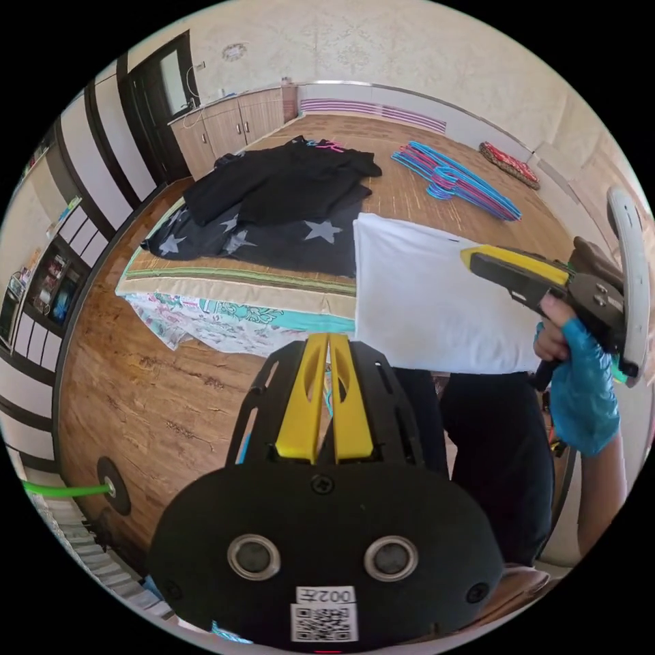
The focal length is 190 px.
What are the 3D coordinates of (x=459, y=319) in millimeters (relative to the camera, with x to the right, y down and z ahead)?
(199, -21, 263)

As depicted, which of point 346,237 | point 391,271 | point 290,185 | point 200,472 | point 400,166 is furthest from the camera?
point 200,472

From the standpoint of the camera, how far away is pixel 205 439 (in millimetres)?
725

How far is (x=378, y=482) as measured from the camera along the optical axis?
0.046 m

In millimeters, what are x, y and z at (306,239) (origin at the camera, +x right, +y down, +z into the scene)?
(-48, -181, 348)

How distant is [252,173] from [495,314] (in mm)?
728

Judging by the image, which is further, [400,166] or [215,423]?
[215,423]

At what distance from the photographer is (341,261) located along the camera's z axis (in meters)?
0.326

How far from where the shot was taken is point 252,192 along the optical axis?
40.4 cm

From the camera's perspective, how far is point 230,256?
1.069 ft

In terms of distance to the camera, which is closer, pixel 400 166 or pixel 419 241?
pixel 419 241

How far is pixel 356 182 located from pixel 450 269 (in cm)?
34.3

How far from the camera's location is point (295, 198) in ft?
1.282

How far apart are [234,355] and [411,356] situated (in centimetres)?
86.5

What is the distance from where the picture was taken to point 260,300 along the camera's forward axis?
0.992ft

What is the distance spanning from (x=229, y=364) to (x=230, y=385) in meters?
0.107

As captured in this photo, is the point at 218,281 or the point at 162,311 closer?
the point at 218,281

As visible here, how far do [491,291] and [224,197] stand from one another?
2.216ft

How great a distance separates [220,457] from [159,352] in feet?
2.319

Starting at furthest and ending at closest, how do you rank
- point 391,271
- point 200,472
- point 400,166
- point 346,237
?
1. point 200,472
2. point 400,166
3. point 346,237
4. point 391,271

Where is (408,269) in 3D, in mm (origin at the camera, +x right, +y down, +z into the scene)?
(129, -107, 301)

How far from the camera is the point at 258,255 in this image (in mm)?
329

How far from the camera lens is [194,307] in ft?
1.075
